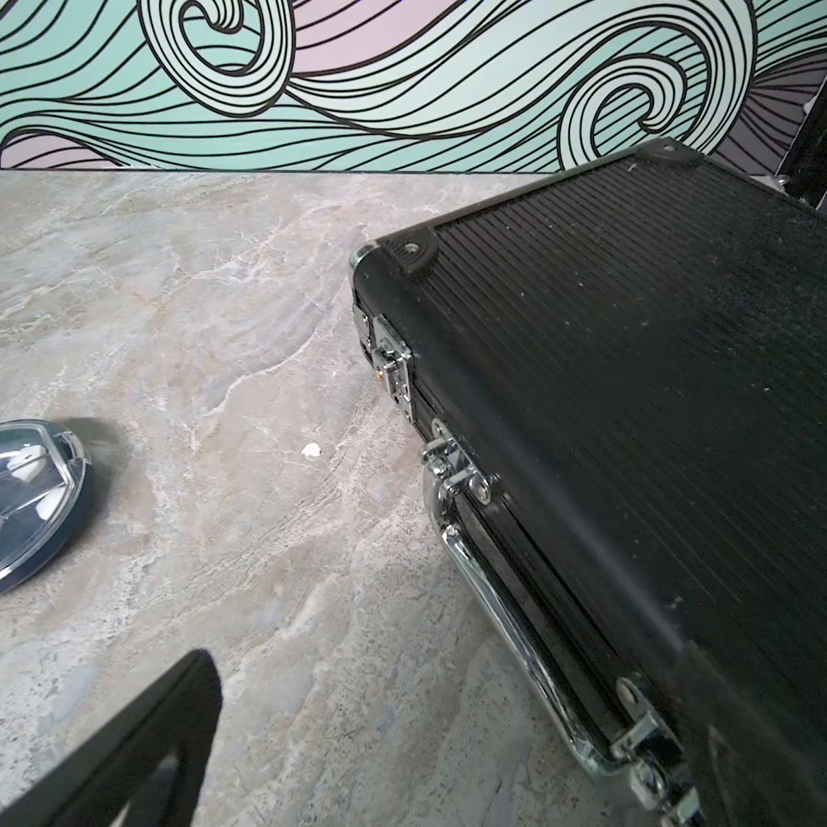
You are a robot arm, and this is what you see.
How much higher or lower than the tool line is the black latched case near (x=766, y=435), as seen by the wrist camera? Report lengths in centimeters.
up: 1.5 centimeters
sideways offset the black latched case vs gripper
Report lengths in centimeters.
right: 10.5 centimeters
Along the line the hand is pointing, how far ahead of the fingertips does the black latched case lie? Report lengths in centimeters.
6.8 centimeters
